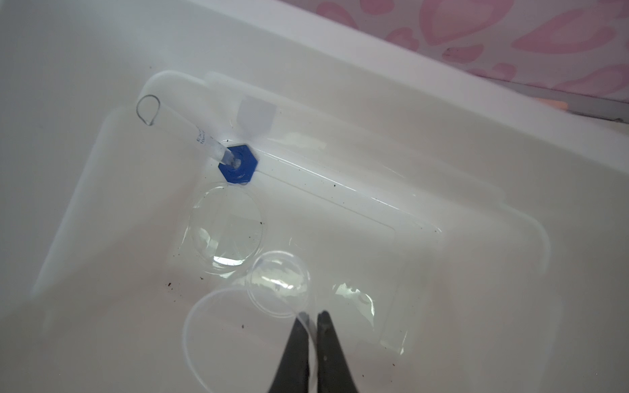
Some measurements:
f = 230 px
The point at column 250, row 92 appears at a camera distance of 14.1 cm.
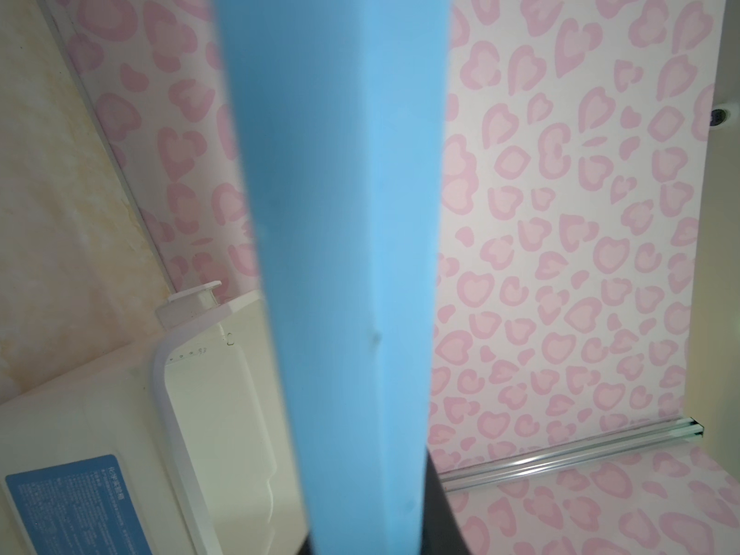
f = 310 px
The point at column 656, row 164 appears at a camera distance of 52.6 cm.
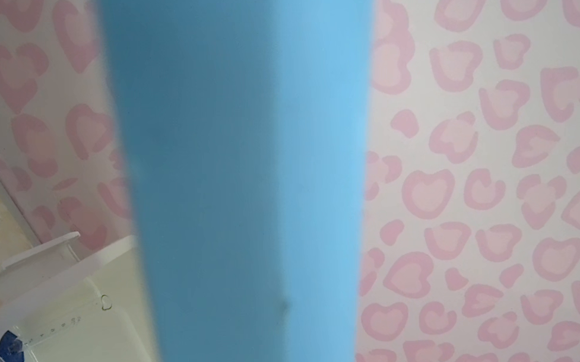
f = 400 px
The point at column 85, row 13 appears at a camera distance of 47.8 cm.
